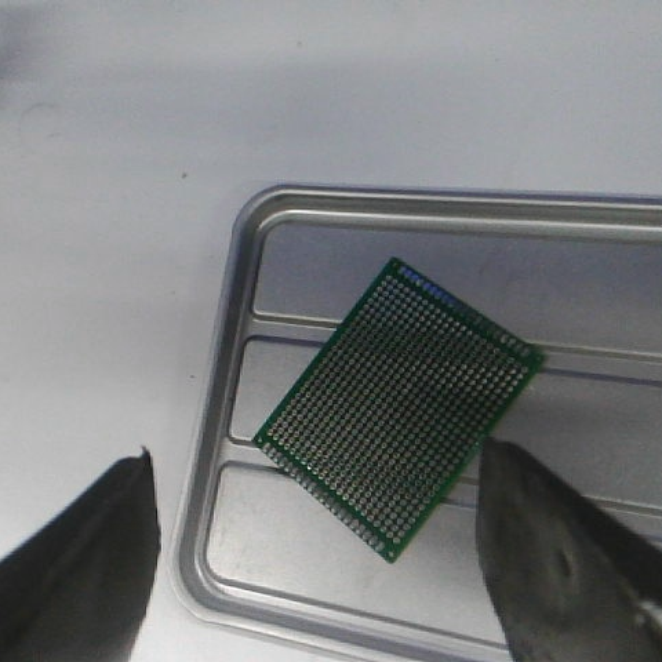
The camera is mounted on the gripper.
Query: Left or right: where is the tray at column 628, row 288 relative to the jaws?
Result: Right
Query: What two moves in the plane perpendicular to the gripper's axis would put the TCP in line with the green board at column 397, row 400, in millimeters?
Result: Right 27 mm and down 34 mm
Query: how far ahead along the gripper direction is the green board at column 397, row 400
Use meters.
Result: 0.102 m
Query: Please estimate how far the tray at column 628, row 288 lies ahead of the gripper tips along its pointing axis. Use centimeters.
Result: 10.7 cm
